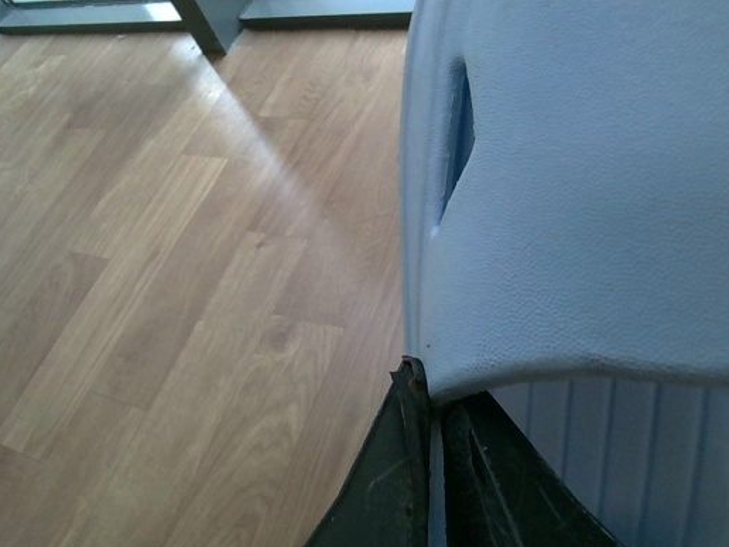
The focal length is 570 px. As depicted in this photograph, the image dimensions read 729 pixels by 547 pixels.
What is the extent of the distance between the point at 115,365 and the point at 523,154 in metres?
0.892

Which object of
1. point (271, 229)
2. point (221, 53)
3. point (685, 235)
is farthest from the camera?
point (221, 53)

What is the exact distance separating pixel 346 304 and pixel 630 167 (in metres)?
0.715

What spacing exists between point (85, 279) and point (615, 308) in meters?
1.061

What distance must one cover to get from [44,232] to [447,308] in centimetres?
121.4

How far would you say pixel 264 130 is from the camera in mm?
1059

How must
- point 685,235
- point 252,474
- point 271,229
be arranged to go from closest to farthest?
point 685,235 < point 252,474 < point 271,229

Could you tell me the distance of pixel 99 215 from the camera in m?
1.083

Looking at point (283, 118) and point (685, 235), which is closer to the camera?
point (685, 235)

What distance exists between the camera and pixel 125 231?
103.2cm

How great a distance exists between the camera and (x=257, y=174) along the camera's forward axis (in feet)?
3.265

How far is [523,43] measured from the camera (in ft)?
0.258

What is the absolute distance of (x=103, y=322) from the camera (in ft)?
3.011

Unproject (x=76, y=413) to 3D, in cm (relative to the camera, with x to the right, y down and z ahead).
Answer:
(-41.8, 20.3, 83.3)

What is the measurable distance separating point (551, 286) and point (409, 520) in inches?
1.29

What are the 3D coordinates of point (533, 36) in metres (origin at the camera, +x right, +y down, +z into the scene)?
(0.024, -0.034, 0.078)

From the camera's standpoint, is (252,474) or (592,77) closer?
(592,77)

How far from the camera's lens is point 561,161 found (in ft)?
0.237

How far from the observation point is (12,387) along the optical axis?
907 millimetres

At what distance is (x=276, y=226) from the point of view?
2.978ft

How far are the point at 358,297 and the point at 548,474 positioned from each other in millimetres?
709

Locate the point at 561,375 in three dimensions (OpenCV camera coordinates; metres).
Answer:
(0.025, 0.013, 0.071)

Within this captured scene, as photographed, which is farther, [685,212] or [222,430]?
[222,430]
